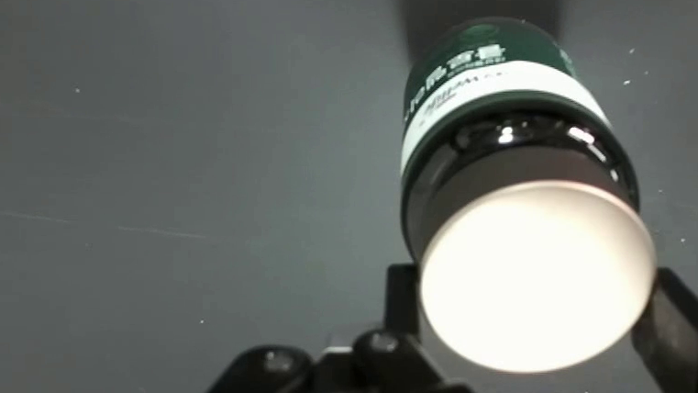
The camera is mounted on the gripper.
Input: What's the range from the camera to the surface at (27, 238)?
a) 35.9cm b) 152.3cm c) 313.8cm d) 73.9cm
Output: a) 35.9cm
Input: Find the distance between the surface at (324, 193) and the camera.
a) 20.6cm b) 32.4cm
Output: b) 32.4cm
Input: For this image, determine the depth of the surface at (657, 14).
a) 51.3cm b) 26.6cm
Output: b) 26.6cm
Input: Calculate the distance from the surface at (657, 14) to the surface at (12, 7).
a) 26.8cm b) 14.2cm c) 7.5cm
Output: a) 26.8cm
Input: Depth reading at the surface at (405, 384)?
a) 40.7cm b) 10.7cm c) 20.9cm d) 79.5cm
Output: b) 10.7cm
